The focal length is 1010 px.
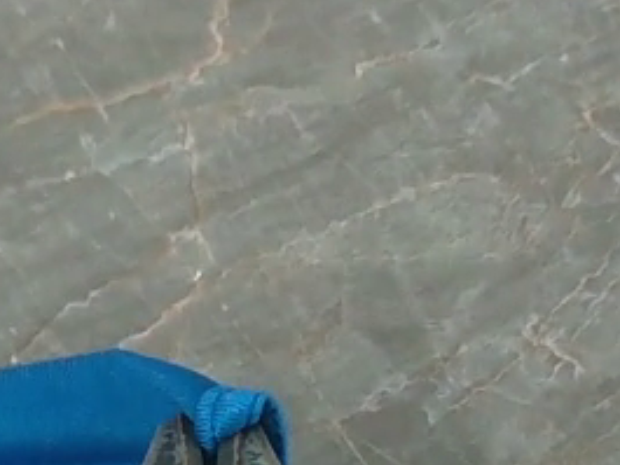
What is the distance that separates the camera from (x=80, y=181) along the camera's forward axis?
0.34 metres

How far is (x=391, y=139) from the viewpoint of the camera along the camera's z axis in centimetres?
35.6

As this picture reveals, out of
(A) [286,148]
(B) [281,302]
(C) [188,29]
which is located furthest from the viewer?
(C) [188,29]

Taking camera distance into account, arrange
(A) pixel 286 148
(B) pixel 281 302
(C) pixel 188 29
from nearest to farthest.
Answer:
(B) pixel 281 302, (A) pixel 286 148, (C) pixel 188 29

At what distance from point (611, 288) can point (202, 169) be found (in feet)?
0.46

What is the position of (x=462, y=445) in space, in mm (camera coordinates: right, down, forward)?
(44, 63, 298)

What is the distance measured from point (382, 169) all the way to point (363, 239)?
2.9cm

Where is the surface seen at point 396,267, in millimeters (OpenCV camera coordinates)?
(27, 12, 329)

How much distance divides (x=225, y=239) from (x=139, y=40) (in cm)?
9.1

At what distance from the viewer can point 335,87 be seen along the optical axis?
36.7cm

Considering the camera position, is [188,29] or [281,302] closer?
[281,302]

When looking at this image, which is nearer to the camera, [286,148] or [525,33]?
[286,148]

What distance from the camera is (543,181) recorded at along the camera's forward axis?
35.0cm

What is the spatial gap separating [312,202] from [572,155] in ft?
0.30

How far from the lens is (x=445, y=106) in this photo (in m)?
0.36

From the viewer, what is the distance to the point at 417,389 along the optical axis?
0.31 metres

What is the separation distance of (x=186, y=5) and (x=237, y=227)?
3.93 inches

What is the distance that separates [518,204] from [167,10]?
0.484 feet

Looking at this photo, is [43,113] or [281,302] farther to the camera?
[43,113]

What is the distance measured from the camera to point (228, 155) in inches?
13.74

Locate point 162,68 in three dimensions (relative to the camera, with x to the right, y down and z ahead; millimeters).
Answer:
(-54, -58, 368)

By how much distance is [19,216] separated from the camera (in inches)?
13.06

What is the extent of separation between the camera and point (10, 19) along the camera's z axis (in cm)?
37.7
